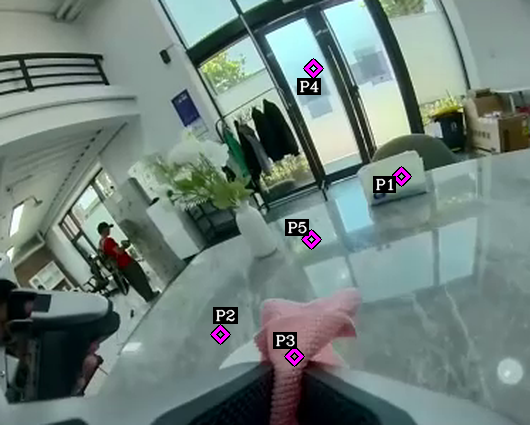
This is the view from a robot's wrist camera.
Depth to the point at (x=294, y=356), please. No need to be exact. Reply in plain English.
I'd say 0.08 meters.

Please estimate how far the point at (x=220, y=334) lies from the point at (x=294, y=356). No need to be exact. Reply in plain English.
About 0.27 meters, straight-line.

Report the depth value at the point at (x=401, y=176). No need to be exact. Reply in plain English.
0.40 meters from the camera.

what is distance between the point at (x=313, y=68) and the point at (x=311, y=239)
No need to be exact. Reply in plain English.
That's roughly 3.08 meters.

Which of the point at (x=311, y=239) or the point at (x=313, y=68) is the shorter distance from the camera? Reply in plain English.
The nearer one is the point at (x=311, y=239).

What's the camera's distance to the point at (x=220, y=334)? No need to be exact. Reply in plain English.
Looks like 0.31 meters.

